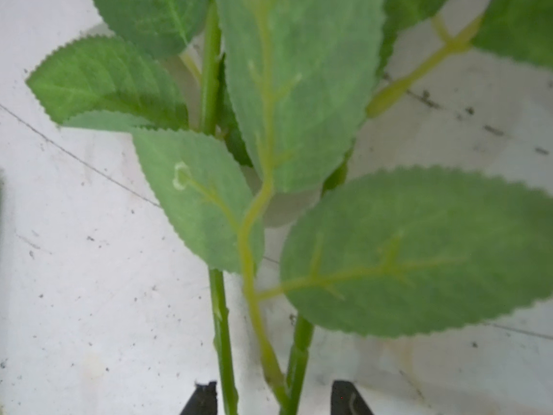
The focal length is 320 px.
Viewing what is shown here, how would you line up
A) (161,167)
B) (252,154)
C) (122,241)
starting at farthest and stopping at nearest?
1. (122,241)
2. (161,167)
3. (252,154)

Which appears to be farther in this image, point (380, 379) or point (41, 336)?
point (41, 336)

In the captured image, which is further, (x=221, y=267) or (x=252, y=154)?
(x=221, y=267)

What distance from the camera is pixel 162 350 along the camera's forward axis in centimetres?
12.1

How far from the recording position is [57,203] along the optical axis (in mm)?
123

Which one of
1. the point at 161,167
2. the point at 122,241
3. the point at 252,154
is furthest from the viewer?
the point at 122,241

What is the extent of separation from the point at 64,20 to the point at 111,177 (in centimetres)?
5.2

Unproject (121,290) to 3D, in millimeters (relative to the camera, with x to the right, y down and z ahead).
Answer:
(-59, 29, 122)

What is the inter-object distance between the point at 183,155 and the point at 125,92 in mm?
30

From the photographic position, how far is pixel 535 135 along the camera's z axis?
0.082 metres

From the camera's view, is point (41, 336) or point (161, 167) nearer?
point (161, 167)

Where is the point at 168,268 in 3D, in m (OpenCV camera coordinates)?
(-0.039, 0.020, 0.115)

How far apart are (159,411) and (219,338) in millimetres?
46

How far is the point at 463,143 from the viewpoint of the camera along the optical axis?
0.086m

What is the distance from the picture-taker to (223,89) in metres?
0.092

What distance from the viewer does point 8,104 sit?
122mm

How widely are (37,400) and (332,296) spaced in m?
0.155

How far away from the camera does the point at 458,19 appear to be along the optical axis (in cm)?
8.3

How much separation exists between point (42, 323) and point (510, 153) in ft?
0.582

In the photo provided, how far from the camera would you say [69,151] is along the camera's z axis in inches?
4.66

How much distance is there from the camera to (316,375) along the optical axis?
107mm

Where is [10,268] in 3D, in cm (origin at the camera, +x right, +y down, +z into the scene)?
(-11.3, 2.4, 13.5)

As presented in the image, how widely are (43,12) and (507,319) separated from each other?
0.173m
